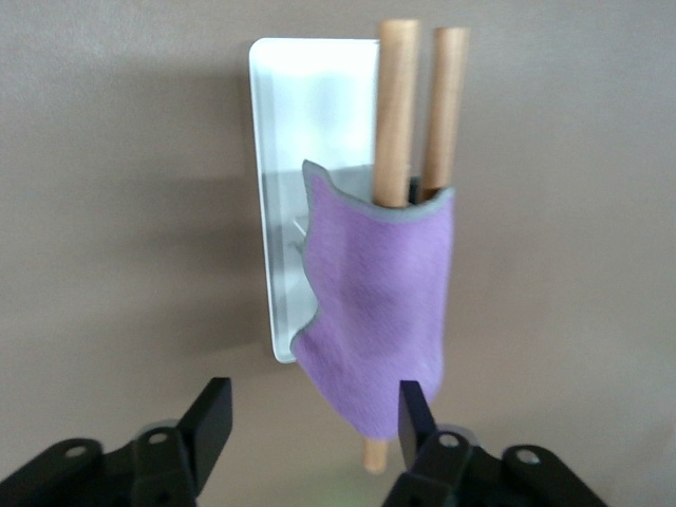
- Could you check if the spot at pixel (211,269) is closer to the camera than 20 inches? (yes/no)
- yes
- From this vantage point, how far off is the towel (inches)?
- 7.8 inches
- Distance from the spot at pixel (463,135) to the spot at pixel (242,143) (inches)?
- 6.8 inches
